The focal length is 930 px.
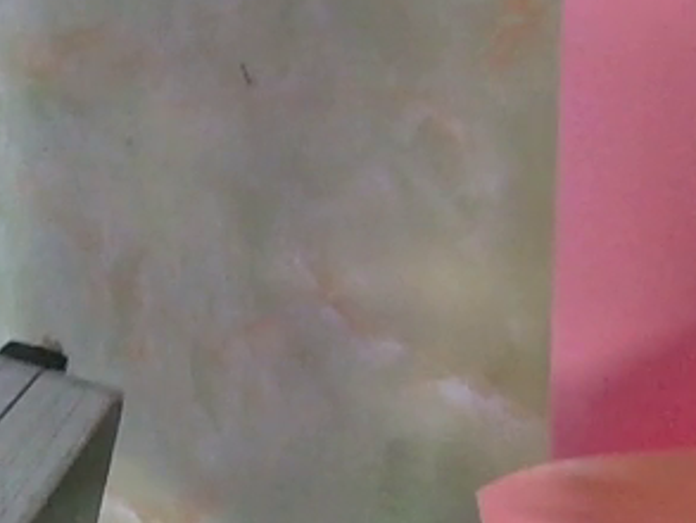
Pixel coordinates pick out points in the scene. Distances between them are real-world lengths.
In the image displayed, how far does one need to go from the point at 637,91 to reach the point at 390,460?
8.2cm

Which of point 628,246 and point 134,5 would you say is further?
point 134,5

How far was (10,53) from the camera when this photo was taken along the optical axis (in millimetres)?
260

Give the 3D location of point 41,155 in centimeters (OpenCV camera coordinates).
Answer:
(-8.1, -2.8, 25.9)

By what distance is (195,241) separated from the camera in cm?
19.9

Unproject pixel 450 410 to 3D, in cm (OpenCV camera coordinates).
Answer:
(1.6, 2.3, 14.5)

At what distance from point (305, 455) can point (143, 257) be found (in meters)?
0.067

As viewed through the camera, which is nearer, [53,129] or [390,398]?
[390,398]

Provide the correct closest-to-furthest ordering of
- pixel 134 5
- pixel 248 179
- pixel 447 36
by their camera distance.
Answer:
pixel 447 36, pixel 248 179, pixel 134 5

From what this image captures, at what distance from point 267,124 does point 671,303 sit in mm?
86

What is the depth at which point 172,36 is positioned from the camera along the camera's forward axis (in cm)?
19.0

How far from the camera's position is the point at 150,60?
199mm

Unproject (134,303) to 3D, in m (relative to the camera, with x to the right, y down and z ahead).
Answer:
(-0.051, 0.010, 0.231)

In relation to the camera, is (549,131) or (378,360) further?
(378,360)

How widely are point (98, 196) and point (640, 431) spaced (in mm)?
158

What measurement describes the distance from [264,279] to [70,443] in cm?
7.9

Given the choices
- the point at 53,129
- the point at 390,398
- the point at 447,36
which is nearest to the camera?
the point at 447,36

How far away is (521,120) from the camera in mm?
121

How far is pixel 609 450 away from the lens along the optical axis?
120 millimetres

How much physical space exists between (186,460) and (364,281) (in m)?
0.093

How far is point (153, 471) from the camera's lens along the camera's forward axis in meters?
0.243

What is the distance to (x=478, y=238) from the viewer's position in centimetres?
13.2

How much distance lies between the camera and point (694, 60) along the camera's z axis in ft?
0.325
